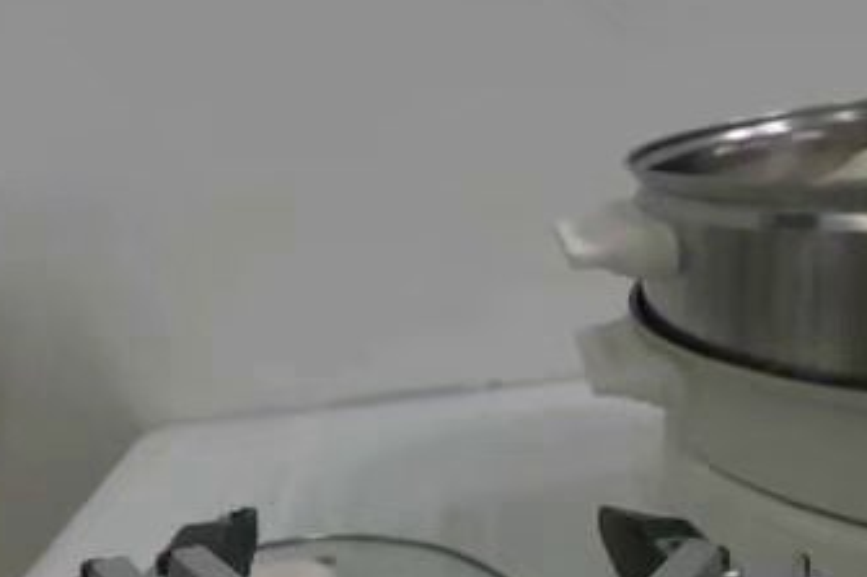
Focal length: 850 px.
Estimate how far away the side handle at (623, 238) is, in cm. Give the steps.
Physical span ≈ 4.6 cm
Edges: (562, 246), (673, 233)
Span in the image = √((673 − 562)² + (246 − 233)²) = 112 px
Distance = focal length × physical span ÷ span in the image = 850 × 4.6 ÷ 112 = 34.9 cm
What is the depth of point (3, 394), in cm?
78.3
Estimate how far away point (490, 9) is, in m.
0.661
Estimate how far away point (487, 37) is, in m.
0.668
